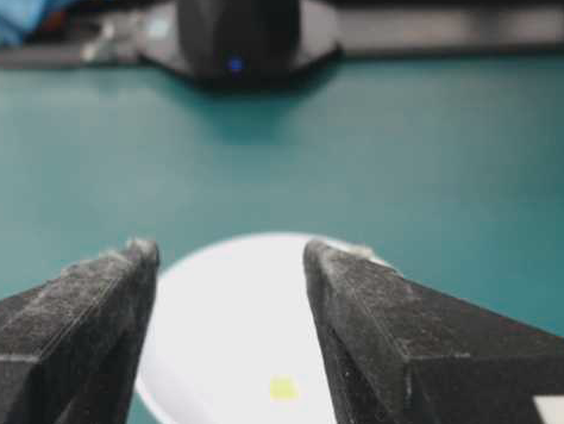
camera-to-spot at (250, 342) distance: 44.5 cm
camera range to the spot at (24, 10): 78.2 cm
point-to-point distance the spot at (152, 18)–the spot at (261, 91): 16.5 cm
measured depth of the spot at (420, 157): 64.8 cm
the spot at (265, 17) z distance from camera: 71.6 cm
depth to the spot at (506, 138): 67.3 cm
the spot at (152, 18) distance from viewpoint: 81.7 cm
